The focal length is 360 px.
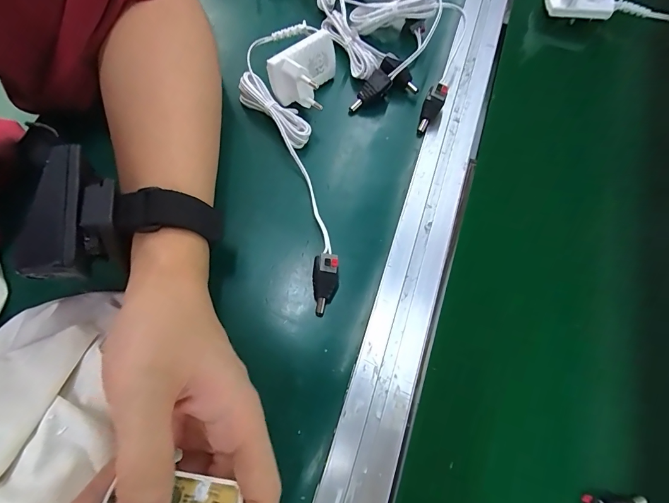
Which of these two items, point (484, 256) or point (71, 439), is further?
point (484, 256)

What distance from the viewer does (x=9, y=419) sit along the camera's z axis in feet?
0.582

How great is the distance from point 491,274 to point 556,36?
0.495 meters

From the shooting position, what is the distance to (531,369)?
78.6cm

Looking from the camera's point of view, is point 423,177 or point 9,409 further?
point 423,177

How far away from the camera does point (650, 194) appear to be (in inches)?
21.17

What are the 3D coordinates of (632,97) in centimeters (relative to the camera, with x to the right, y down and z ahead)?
(36.2, -18.6, 43.8)

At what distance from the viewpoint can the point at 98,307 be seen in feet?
0.744

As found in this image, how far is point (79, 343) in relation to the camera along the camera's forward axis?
0.205 m

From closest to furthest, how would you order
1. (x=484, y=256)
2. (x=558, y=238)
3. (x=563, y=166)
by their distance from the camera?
(x=563, y=166) → (x=558, y=238) → (x=484, y=256)

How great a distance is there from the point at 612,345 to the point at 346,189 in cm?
70.3

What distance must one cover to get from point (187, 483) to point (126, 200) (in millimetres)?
148

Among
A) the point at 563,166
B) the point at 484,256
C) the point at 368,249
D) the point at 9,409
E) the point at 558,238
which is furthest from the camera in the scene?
the point at 484,256

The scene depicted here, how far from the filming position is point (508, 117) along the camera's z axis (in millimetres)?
524

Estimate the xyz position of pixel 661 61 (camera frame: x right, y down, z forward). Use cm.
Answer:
(35.0, -20.3, 38.6)

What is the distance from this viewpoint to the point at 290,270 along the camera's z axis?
0.266 m

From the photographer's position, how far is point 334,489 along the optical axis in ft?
0.684

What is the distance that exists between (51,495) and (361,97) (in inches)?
12.57

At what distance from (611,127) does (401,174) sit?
1.274ft

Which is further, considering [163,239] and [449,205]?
[449,205]

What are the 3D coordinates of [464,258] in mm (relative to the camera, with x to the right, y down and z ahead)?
(286, 15, 796)

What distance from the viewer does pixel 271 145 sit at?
0.947ft

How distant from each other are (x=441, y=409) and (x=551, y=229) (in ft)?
1.666
